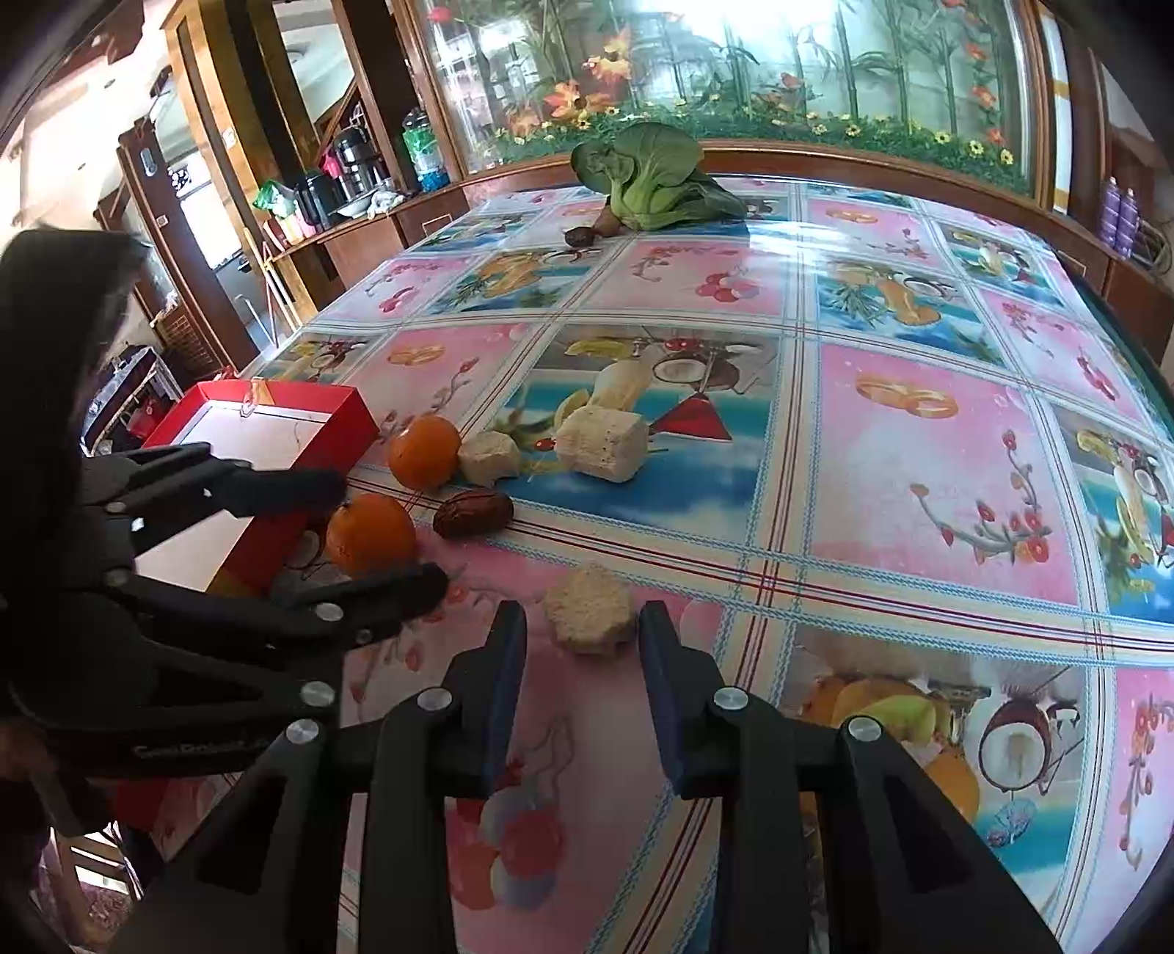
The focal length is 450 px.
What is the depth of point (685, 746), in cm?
7.0
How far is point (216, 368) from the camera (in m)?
2.73
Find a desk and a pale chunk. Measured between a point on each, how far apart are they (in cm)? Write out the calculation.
Desk: at (918, 478), depth: about 13.7 cm
Pale chunk: at (591, 607), depth: about 12.1 cm
Offset in the image plane: about 13.1 cm
Depth offset = 13.7 - 12.1 = 1.6 cm
Total distance = sqrt(offset in the image plane^2 + depth offset^2) = sqrt(13.1^2 + 1.6^2) = 13.2 cm
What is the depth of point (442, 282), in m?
0.37
